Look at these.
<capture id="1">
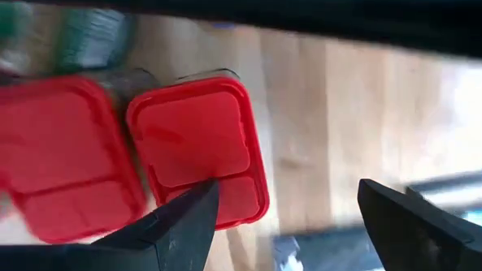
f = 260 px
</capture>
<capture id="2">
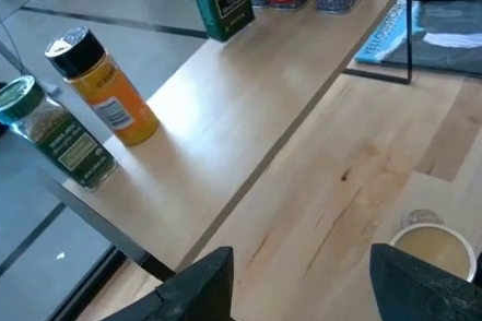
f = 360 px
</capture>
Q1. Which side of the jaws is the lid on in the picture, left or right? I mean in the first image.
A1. Left

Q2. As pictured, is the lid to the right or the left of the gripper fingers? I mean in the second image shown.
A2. Left

